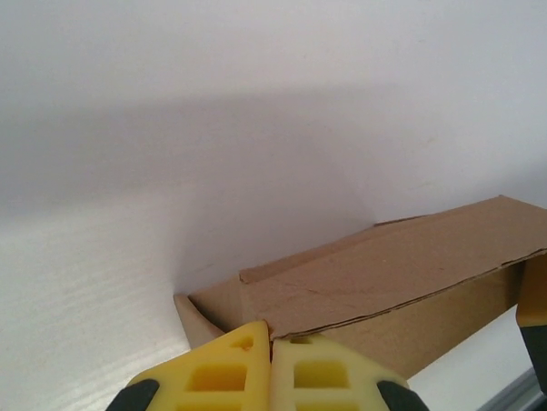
<question>how far is the spot at <3, 295> from the spot at <448, 361> in real life
I need it in cm. A rough figure will do. Don't use digits.</question>
<answer>Thirty-two centimetres</answer>
<question>Which is closer to the camera if you compare the spot at <448, 361> and the spot at <132, 83>?</question>
<answer>The spot at <132, 83></answer>
<question>I'd like the distance from the camera to the spot at <532, 195>. I need it in cm. A rough figure will do. Don't use digits.</question>
<answer>Thirty-six centimetres</answer>
<question>What's the z-distance of the spot at <3, 295> from the camera, in cm? A rough figure will do. Don't use digits.</question>
<answer>Sixteen centimetres</answer>
<question>What's the camera's distance to the spot at <451, 91>, in cm? A rough figure will do. Don't use digits.</question>
<answer>Thirty-one centimetres</answer>
<question>Check if the spot at <125, 199> is closer to camera than the spot at <311, 162>. (Y/N)</question>
<answer>Y</answer>
